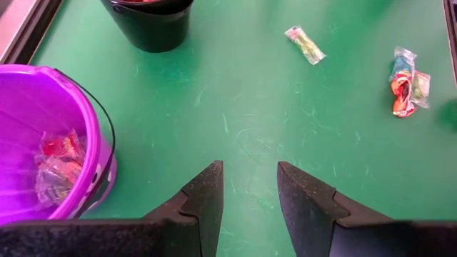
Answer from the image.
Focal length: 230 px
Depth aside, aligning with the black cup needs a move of 4.4 inches left and 3.4 inches up.
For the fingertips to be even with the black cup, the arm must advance 9.2 inches.
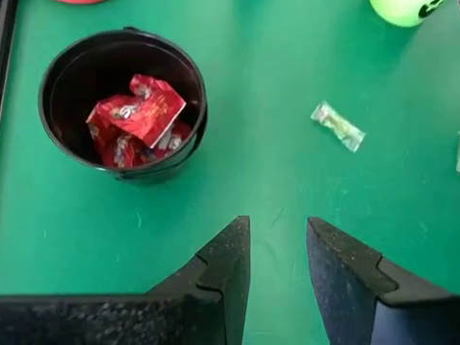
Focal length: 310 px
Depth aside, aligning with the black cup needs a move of 7.0 inches left and 1.9 inches up.
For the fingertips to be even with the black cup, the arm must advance 9.5 inches.
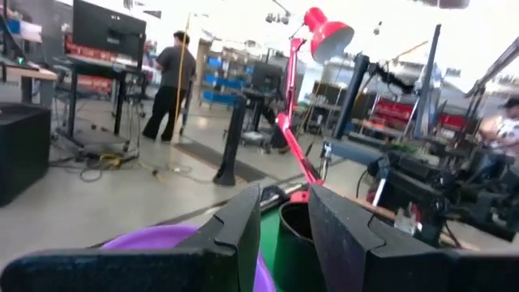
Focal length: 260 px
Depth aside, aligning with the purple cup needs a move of 4.8 inches left and 5.2 inches down.
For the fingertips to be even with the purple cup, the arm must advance 5.4 inches.
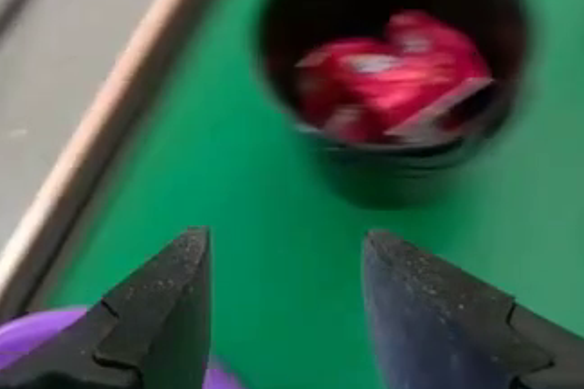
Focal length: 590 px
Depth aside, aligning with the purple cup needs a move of 4.0 inches left and 3.9 inches down.
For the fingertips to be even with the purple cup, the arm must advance 4.2 inches.
